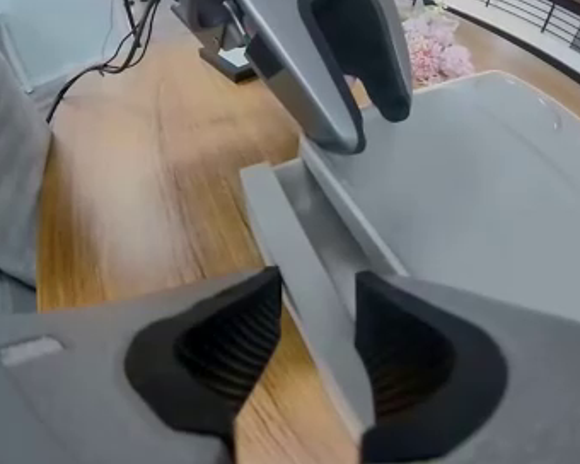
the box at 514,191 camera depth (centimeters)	12.3
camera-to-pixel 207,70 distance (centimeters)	31.2
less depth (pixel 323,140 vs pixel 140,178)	pixel 323,140
